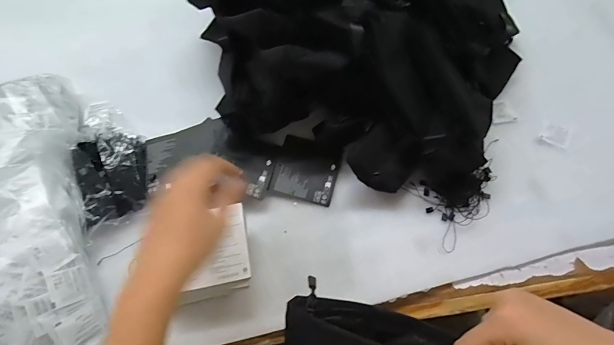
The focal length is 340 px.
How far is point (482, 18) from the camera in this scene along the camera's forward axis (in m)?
0.447

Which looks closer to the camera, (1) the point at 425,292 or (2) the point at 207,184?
(2) the point at 207,184

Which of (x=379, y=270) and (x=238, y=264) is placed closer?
(x=238, y=264)

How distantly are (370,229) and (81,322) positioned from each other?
0.355m

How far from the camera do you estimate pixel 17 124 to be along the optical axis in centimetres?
47.3

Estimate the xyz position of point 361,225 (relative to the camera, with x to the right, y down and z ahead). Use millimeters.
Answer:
(73, 71, 456)

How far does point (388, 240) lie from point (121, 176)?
362 millimetres

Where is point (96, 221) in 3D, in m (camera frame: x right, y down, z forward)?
(-0.273, 0.064, 0.444)

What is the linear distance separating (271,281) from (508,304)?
0.862ft

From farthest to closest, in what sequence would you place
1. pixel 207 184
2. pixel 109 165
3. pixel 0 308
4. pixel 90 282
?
1. pixel 109 165
2. pixel 90 282
3. pixel 0 308
4. pixel 207 184

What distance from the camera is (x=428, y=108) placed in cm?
44.1

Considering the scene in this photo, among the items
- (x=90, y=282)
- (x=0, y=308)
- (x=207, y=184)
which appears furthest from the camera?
(x=90, y=282)

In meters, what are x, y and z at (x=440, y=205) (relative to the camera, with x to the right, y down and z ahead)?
(0.181, 0.045, 0.467)

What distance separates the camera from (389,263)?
0.437 meters

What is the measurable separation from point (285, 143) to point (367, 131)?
0.413 feet

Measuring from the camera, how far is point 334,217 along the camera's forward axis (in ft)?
1.512

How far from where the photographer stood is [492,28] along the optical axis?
1.470ft

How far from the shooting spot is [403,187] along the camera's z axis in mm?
479

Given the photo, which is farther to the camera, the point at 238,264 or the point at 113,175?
the point at 113,175

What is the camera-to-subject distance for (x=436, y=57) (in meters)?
0.448

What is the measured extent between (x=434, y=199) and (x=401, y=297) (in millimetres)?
140

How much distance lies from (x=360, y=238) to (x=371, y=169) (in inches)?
3.58

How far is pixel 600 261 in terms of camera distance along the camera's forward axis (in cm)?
43.6
